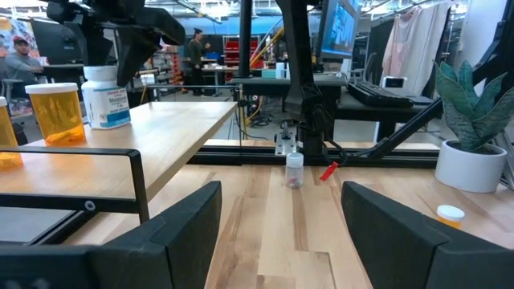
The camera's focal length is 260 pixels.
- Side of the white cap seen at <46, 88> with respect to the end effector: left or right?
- left
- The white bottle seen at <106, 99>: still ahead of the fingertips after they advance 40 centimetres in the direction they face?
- no
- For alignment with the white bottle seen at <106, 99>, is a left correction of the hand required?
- yes
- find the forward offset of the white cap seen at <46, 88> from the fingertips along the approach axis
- 6.9 inches
